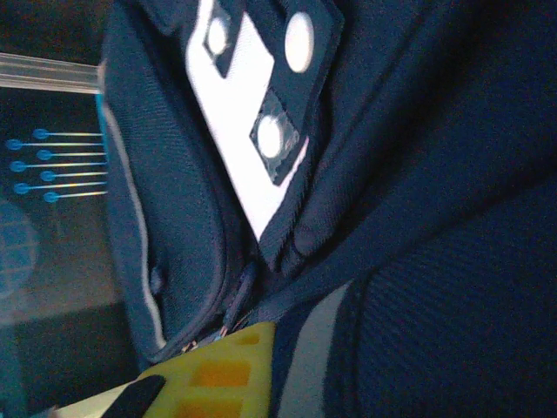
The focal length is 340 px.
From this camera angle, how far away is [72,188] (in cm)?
60.3

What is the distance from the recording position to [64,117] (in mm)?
603

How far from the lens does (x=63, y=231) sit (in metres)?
0.590

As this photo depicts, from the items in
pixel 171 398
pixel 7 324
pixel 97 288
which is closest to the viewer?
pixel 171 398

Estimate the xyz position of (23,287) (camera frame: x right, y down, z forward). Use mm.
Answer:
(-418, 123, 549)

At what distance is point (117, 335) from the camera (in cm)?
62.8

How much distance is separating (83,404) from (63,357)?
0.354 ft

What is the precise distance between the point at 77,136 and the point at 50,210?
141mm

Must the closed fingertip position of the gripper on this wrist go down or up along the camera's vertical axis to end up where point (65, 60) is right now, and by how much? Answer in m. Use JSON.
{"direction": "up", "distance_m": 0.297}

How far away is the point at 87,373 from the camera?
0.593 meters

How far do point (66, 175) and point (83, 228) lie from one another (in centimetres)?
9.8

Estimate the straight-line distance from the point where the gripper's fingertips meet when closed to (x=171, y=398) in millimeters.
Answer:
41

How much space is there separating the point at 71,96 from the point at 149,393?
0.702m

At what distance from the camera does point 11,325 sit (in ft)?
1.761

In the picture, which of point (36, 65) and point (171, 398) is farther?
point (36, 65)

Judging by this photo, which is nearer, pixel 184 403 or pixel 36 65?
pixel 184 403

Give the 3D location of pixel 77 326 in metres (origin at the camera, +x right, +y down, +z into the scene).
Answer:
(-0.355, 0.199, 0.590)

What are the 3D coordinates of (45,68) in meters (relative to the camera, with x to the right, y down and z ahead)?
(-0.394, -0.243, 0.568)

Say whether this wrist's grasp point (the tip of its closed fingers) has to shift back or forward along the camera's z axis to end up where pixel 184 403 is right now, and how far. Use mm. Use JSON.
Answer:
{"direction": "back", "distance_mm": 36}

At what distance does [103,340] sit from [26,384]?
0.120 meters

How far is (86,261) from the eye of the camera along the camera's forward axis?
608 millimetres

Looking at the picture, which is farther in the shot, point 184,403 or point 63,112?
point 63,112

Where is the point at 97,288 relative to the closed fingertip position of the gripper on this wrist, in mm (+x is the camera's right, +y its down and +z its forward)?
(-333, 104, 521)

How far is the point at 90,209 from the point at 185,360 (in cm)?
64.0

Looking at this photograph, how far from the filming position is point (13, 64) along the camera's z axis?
0.538 m

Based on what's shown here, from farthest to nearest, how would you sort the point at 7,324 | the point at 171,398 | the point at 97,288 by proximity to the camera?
the point at 97,288 → the point at 7,324 → the point at 171,398

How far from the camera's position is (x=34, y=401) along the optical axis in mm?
547
